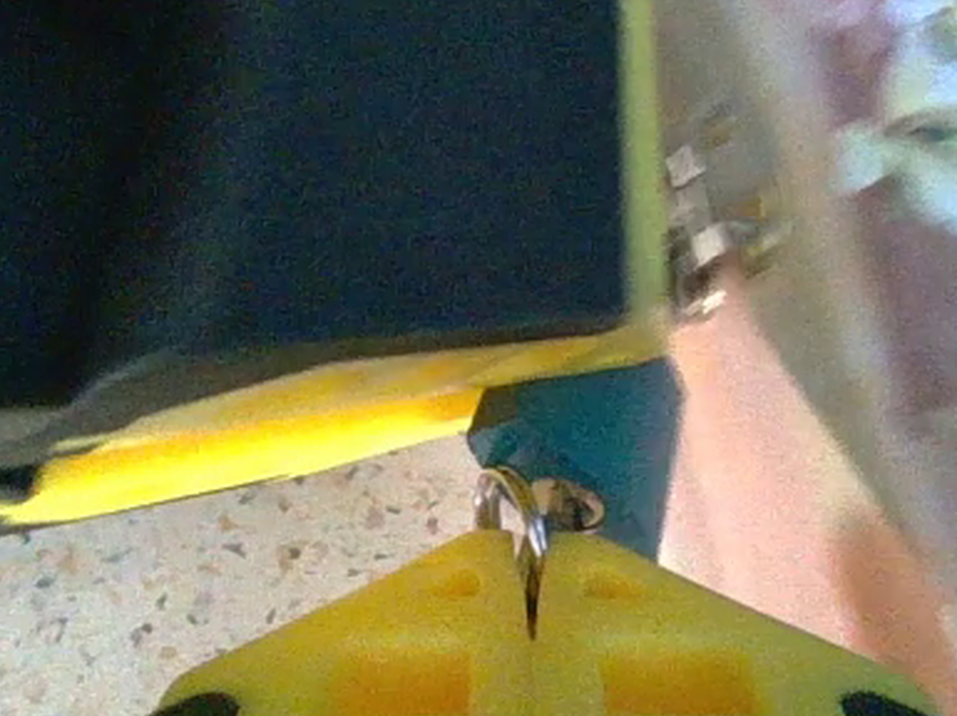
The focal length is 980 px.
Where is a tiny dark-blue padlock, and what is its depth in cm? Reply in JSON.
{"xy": [582, 431], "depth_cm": 9.4}
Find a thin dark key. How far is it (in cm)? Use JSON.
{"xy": [533, 578], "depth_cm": 8.1}
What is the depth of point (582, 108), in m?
0.080
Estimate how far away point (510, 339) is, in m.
0.071
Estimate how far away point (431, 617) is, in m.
0.075
